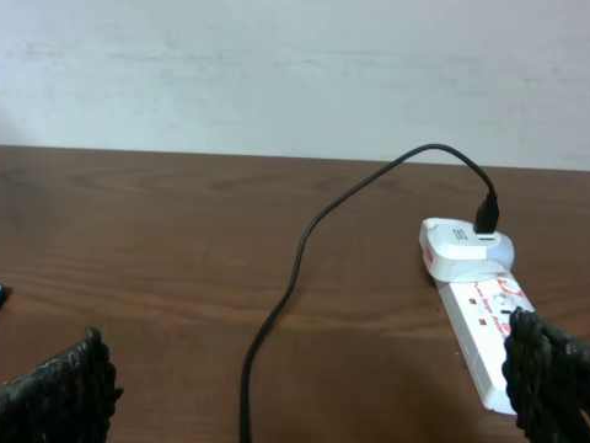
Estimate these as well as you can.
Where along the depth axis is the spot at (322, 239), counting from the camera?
Depth: 42.4 centimetres.

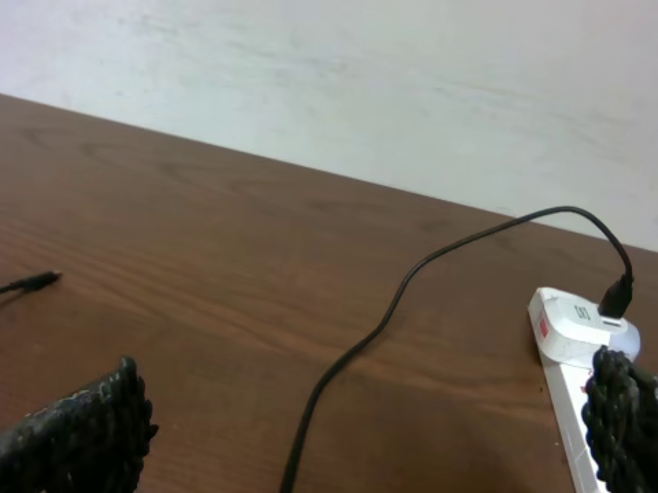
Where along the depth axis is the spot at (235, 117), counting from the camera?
Depth: 62.5 centimetres.

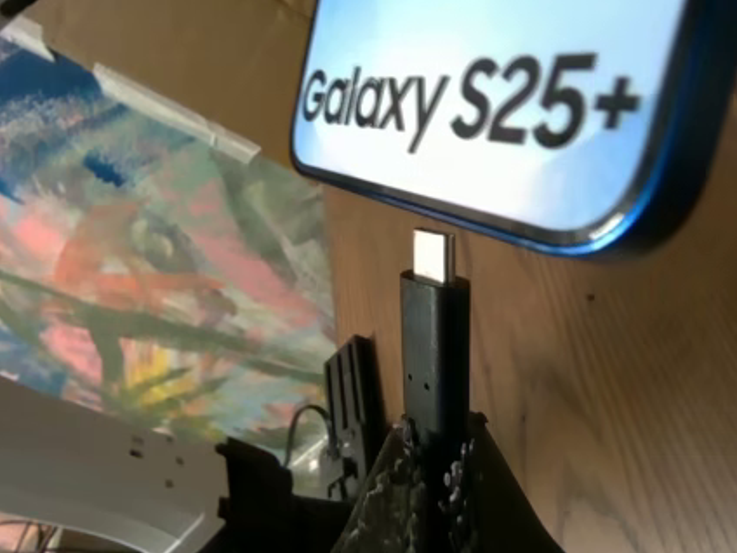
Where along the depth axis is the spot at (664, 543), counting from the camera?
Depth: 29.5 centimetres.

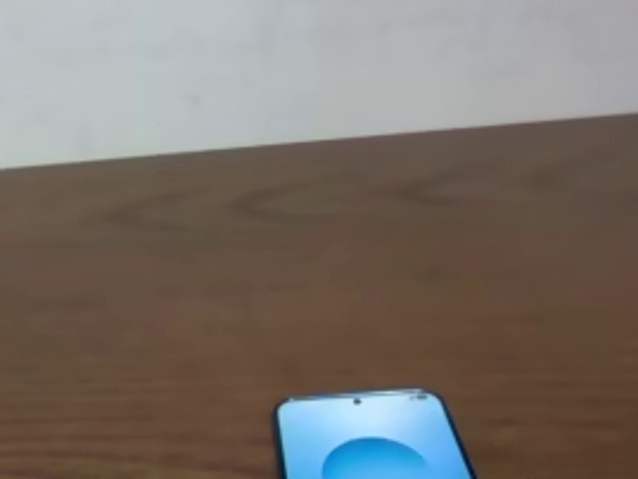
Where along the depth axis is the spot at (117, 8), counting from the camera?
Depth: 54.5 centimetres.

